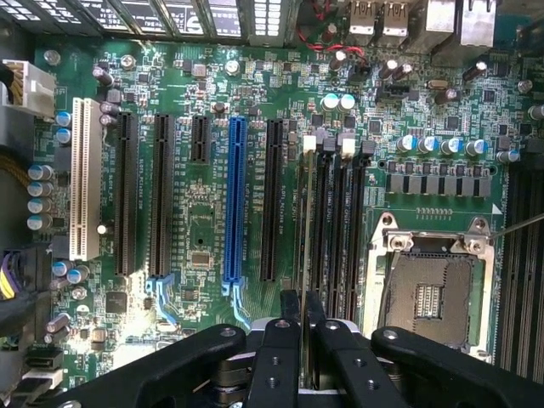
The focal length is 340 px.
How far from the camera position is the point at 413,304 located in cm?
19.5

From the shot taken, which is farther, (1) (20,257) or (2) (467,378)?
(1) (20,257)

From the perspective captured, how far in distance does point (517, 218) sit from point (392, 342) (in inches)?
5.86

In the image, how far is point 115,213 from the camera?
7.09 inches

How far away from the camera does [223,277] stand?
18.5 centimetres

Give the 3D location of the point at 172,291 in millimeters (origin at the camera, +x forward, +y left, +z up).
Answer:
(191, 57, -48)

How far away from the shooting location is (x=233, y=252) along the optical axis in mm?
185

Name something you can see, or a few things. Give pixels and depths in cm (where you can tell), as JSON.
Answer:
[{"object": "ram", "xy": [306, 247]}, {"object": "open cpu socket", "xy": [430, 297], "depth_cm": 19.6}]

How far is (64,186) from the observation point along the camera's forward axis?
186 millimetres

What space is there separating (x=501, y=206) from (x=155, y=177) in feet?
0.655

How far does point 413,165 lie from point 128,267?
0.559ft

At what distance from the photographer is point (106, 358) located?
0.191 metres

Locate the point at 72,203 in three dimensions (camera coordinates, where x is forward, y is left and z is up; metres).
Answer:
(0.173, 0.103, 0.002)

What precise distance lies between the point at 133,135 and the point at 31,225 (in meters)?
0.073

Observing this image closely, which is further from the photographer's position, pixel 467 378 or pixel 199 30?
pixel 199 30

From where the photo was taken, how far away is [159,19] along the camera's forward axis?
0.169 meters

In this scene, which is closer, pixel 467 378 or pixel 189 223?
pixel 467 378

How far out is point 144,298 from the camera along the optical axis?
0.191 meters
